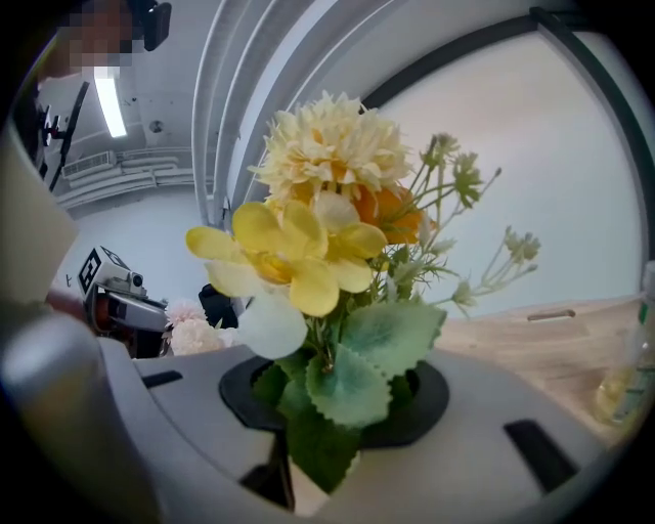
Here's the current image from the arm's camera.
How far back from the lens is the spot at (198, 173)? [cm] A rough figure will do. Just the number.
103
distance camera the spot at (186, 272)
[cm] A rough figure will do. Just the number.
183
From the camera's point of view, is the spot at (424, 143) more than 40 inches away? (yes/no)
No.
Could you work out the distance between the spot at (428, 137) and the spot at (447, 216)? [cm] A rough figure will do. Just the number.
38
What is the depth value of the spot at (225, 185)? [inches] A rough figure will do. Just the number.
54
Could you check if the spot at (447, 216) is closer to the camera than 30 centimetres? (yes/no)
No.
